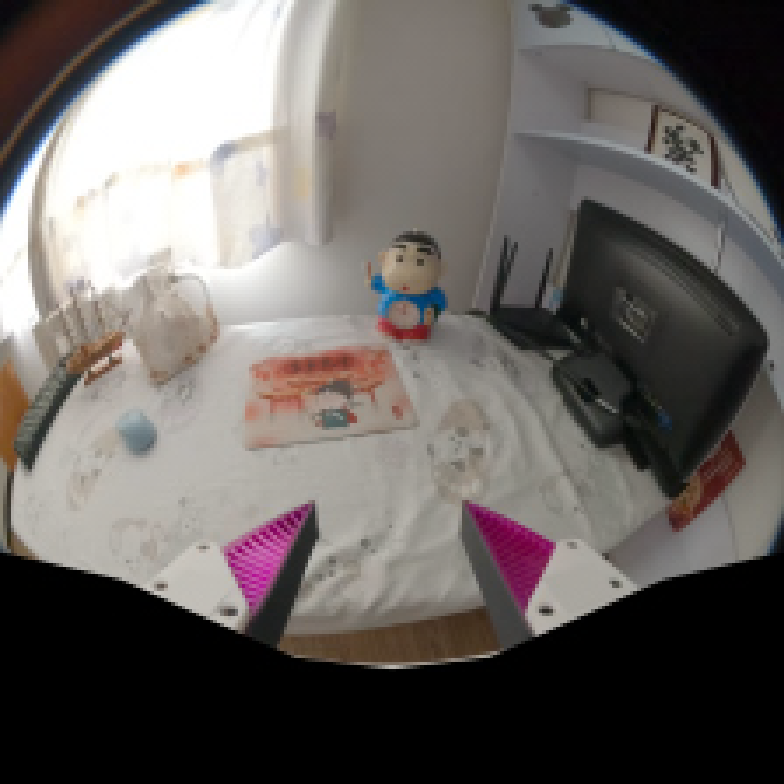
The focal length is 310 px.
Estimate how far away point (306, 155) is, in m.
0.519
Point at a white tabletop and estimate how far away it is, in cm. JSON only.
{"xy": [386, 484], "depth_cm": 38.7}
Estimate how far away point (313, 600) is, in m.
0.265
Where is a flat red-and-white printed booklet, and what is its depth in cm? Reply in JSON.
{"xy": [327, 393], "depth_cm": 49.3}
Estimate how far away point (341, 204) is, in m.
0.669
